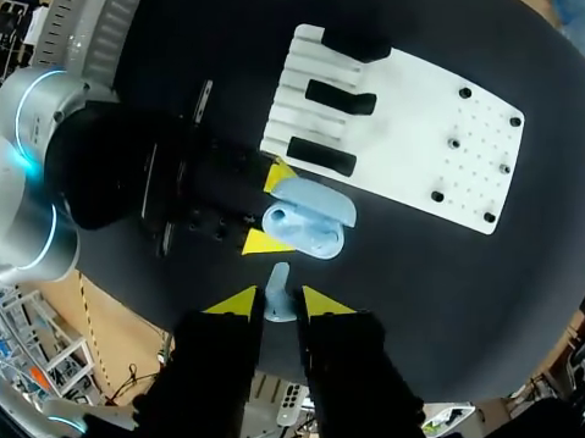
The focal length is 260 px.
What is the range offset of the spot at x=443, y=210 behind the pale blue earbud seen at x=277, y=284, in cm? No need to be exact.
14 cm.
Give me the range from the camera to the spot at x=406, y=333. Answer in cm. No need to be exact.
31 cm.
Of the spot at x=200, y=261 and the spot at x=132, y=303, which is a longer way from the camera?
The spot at x=132, y=303.
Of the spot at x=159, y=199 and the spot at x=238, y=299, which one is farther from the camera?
The spot at x=159, y=199.
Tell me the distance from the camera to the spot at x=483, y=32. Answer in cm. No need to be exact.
18 cm.
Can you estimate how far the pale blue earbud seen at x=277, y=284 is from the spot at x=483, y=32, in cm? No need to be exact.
35 cm.
